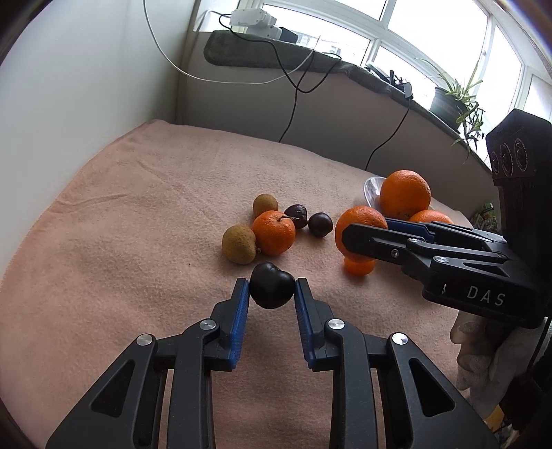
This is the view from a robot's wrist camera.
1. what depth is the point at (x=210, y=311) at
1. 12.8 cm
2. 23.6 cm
1
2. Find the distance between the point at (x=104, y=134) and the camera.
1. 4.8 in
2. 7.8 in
2
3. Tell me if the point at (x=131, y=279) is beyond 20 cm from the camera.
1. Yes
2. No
2
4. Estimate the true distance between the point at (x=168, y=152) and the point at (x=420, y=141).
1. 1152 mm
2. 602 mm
2
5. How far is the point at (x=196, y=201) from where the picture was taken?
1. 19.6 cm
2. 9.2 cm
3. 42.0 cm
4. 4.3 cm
1
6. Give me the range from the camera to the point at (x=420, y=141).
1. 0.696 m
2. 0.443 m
2
